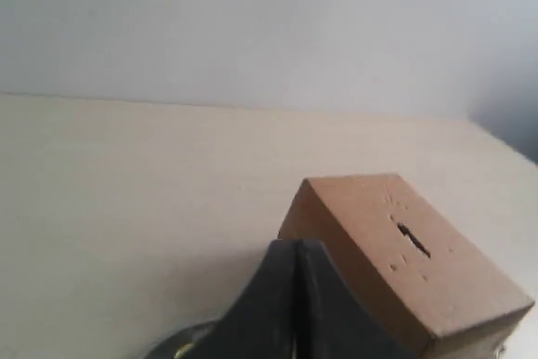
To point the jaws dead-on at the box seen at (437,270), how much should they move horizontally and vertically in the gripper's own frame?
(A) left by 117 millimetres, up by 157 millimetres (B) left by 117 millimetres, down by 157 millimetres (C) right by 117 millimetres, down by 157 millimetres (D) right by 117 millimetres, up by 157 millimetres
C
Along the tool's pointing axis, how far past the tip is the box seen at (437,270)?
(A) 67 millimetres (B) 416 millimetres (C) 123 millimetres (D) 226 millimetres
D
